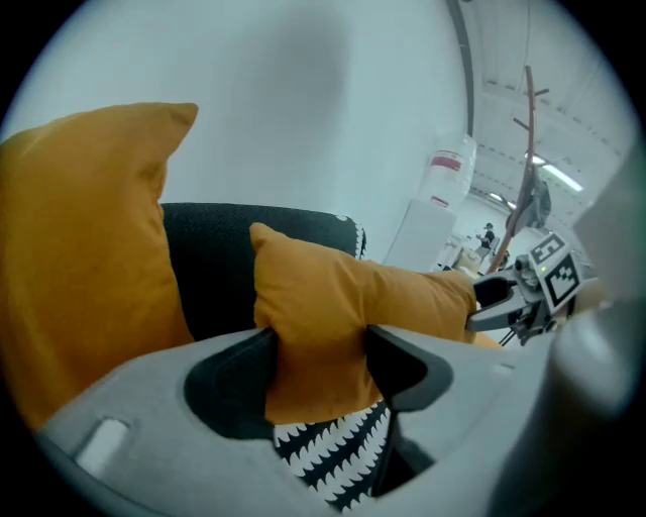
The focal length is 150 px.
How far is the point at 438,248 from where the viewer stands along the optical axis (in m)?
0.731

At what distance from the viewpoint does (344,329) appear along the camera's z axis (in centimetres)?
8.8

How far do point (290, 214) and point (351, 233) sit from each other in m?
0.187

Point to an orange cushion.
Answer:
[86,242]

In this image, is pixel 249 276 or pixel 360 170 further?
pixel 360 170

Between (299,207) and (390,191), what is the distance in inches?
17.44

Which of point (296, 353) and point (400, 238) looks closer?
point (296, 353)

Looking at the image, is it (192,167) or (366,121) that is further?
(366,121)

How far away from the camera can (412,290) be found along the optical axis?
111mm

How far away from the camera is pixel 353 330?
0.295ft

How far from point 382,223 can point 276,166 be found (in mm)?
547

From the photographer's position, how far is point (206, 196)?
7.45 inches

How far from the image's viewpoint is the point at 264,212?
0.244 meters

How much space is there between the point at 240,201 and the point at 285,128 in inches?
5.85

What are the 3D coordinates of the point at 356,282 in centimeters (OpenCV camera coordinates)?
(2.3, 1.8, 10.0)

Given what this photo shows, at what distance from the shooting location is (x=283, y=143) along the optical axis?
0.747 ft

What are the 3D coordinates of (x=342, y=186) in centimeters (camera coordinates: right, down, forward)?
(5.2, -18.2, 37.9)

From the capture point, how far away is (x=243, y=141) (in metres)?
0.186
